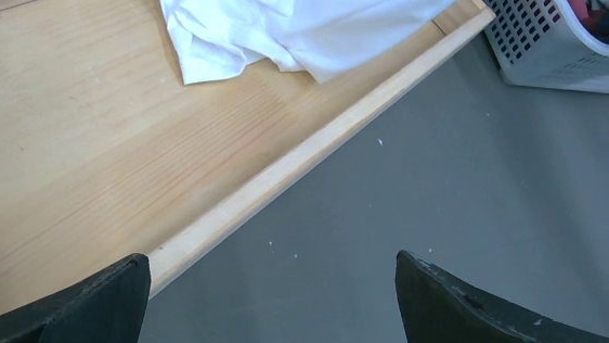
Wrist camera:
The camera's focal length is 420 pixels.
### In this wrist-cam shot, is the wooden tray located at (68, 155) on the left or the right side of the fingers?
left

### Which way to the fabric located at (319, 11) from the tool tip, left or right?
right

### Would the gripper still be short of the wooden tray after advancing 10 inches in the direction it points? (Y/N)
N

